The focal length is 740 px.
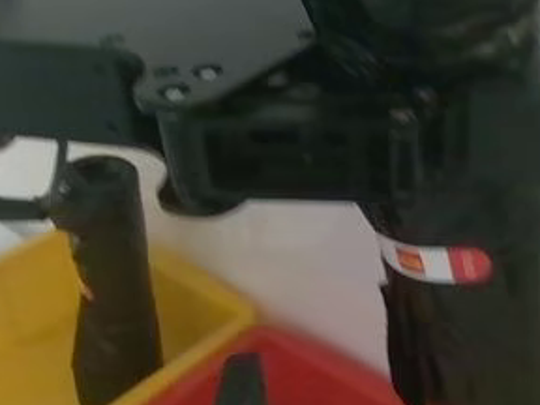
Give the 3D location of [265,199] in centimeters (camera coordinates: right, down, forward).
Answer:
(-0.1, 0.0, 15.0)

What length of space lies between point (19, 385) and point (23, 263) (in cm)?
8.0

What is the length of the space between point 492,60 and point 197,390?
31.9 centimetres

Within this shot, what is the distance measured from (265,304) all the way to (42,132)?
1.017 ft

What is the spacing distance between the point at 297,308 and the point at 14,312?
0.200 m

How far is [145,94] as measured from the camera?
5.77 inches

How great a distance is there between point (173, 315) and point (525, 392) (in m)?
0.345

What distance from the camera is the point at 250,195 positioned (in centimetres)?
15.0

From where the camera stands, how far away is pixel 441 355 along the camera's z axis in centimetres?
18.1

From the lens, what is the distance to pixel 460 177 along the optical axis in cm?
14.7

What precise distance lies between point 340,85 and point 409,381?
0.297ft

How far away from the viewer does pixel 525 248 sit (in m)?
0.158

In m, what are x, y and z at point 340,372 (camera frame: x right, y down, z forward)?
(0.040, 0.096, 0.412)

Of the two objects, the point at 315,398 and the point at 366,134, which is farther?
the point at 315,398

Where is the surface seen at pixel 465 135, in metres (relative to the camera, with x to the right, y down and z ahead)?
(0.039, -0.013, 0.142)

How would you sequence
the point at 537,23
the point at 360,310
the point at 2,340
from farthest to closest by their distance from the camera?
the point at 2,340, the point at 360,310, the point at 537,23

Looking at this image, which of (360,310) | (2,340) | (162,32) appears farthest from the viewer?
(2,340)

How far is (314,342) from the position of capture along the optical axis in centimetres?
45.7

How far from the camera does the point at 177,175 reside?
148 mm

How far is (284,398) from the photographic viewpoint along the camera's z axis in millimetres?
444

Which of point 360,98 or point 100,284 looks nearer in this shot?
point 360,98

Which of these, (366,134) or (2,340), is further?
(2,340)

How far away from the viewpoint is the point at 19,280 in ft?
1.706
